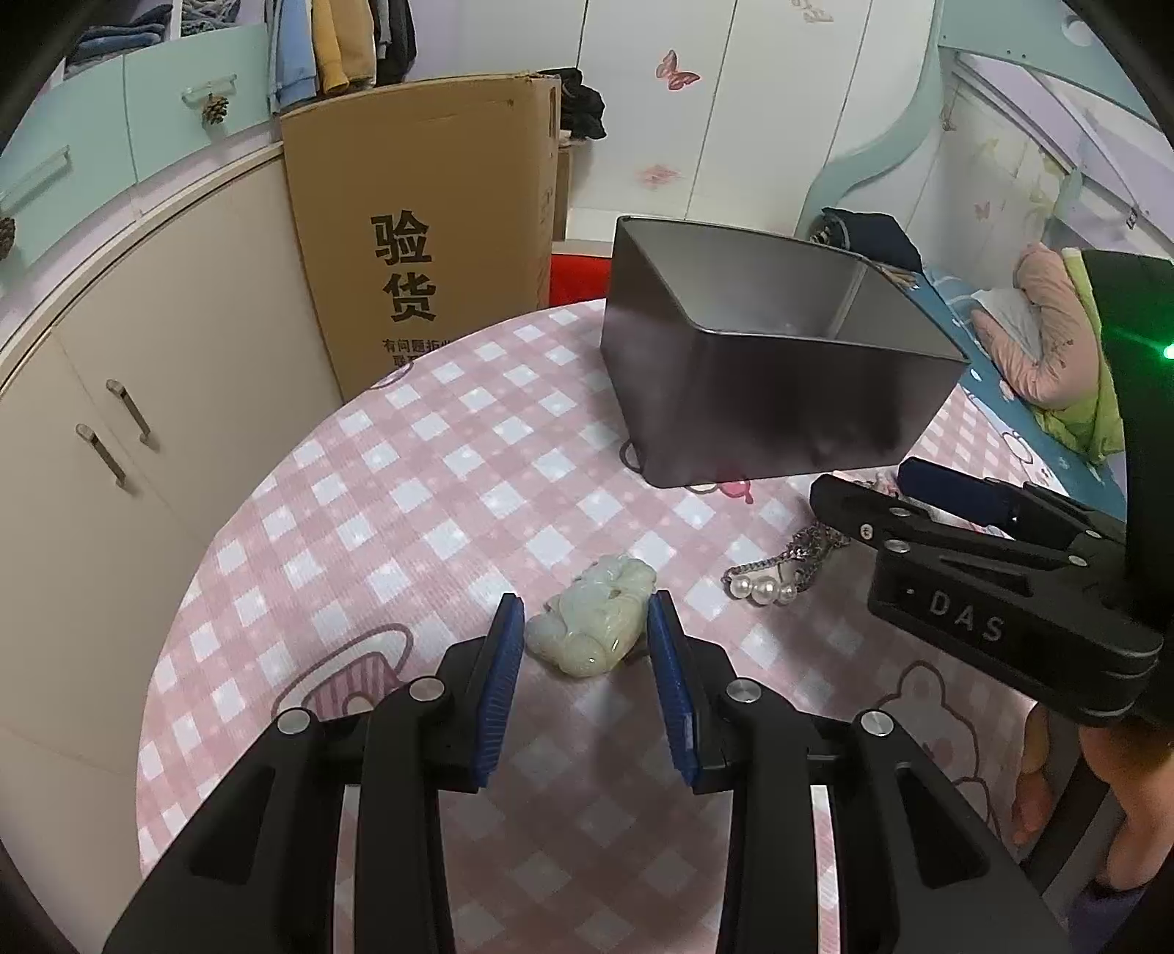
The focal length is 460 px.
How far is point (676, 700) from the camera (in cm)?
8.1
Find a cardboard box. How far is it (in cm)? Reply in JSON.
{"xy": [434, 243], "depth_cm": 65.3}
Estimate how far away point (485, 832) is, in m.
0.093
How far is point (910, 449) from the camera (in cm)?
18.1
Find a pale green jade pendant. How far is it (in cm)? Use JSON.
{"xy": [591, 624], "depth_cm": 12.1}
